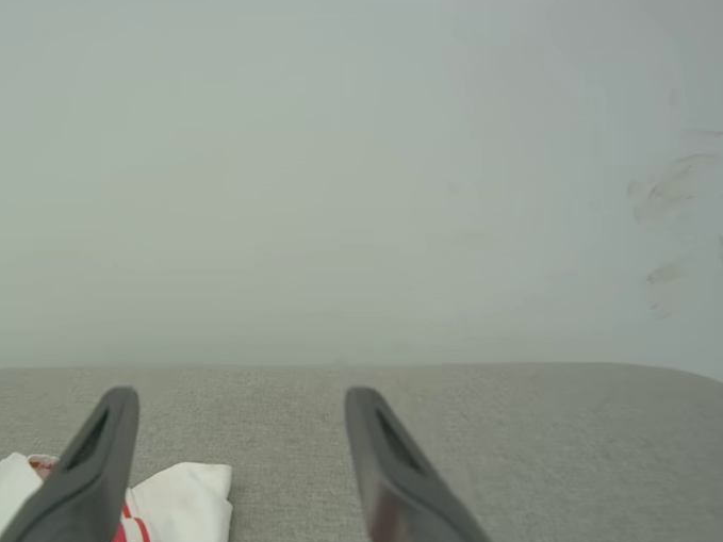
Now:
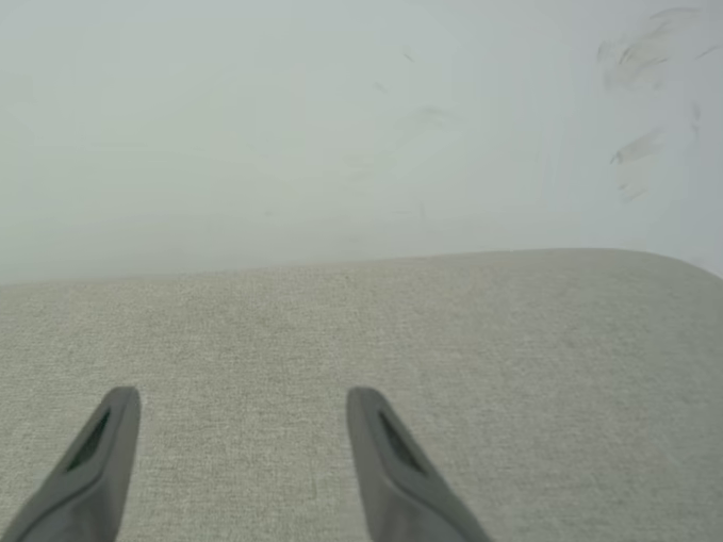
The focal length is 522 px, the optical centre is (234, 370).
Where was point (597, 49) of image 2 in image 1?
[627, 187]
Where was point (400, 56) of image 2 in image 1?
[448, 188]
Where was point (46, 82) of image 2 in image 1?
[136, 196]
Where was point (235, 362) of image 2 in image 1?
[300, 453]
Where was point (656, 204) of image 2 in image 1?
[688, 323]
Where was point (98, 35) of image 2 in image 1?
[185, 161]
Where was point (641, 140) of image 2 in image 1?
[671, 265]
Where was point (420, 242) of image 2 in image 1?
[462, 347]
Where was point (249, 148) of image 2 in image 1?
[308, 258]
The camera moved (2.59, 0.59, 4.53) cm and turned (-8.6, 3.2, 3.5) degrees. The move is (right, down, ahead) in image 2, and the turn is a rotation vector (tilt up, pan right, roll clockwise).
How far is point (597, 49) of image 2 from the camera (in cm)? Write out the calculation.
In image 1: (627, 187)
Lens distortion: too large to triangulate
Estimated depth ≈ 46.3 cm
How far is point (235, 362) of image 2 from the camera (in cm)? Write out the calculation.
In image 1: (300, 453)
Lens distortion: small
With the camera's turn undone = (300, 453) rotated by (8.6, -3.2, -3.5) degrees = (272, 371)
Disparity in x = 272 - 235 = 37 px
Pixels from centre = 272 - 234 = 38 px
Depth = (focal length × move right - pixels from centre × move ahead) / disparity = (522 × 2.59 - 38 × 4.53) / 37 = (1351.98 - 172.14) / 37 = 1179.84 / 37 = 31.9 cm
